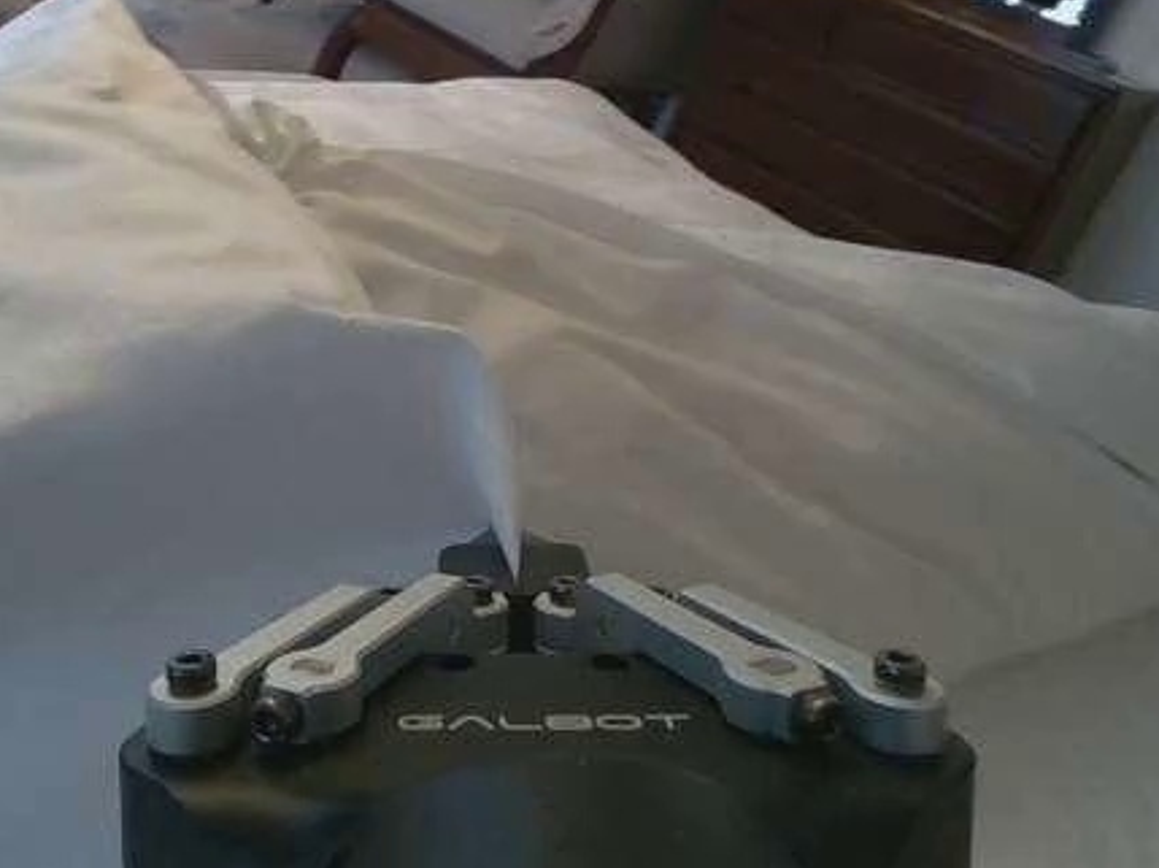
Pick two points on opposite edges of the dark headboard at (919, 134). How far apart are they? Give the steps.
Real span ≈ 113.3 cm
Opposite edges: (712, 53), (1094, 203)
Apparent span = √((1094 - 712)² + (203 - 53)²) = 410 px
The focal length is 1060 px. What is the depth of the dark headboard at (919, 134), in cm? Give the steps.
Distance from the camera = focal length · real span / apparent span = 1060 · 113.3 / 410 = 292.9 cm
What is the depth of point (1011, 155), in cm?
269.4
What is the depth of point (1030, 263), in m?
2.707
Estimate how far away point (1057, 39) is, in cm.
295.9
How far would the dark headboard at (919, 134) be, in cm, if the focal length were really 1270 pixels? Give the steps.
Distance from the camera = focal length · real span / apparent span = 1270 · 113.3 / 410 = 351.0 cm
